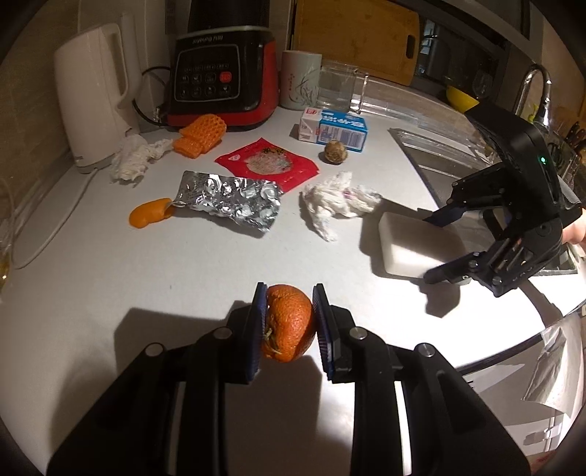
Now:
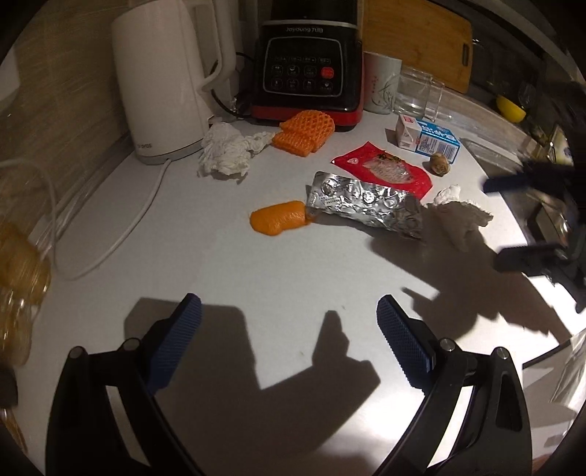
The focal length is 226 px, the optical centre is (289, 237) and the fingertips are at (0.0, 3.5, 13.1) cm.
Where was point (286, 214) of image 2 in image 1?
[152, 210]
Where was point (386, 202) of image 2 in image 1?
[243, 193]
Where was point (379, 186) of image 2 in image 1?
[245, 178]
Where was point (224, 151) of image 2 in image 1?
[127, 160]
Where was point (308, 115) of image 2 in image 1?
[202, 120]
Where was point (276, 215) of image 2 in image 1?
[145, 211]
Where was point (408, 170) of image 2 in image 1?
[290, 161]
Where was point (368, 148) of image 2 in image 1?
[257, 144]
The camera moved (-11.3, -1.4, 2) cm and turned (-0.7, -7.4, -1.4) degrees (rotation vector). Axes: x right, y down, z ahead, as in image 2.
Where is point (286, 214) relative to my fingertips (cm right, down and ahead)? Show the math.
Same point in image 1: (152, 210)
Lens distortion: too large to triangulate
Depth ≈ 19.9 cm
Right of the camera = (x - centre x) * depth / focal length = (286 - 289) * 19.9 / 226 = -0.3 cm
Down from the camera = (y - centre y) * depth / focal length = (214 - 237) * 19.9 / 226 = -2.0 cm
Offset = (right, down, depth) - fingertips = (-0.3, -2.0, 19.9) - (0.0, 3.5, 13.1) = (-0.3, -5.5, 6.8) cm
If I closed now, would that point be between the fingertips? no
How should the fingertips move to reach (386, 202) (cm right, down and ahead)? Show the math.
Same point in image 1: (243, 193)
Lens distortion: too large to triangulate
Depth ≈ 20.6 cm
Right of the camera ≈ 9.5 cm
Down from the camera ≈ -3.5 cm
Offset = (right, down, depth) - fingertips = (9.5, -3.5, 20.6) - (0.0, 3.5, 13.1) = (9.5, -7.0, 7.5) cm
If I closed now, would that point be between the fingertips? no
